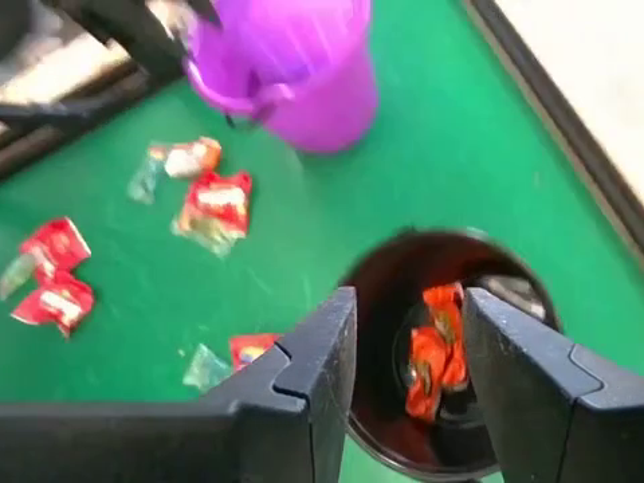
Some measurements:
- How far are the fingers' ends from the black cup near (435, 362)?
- approx. 9.5 inches
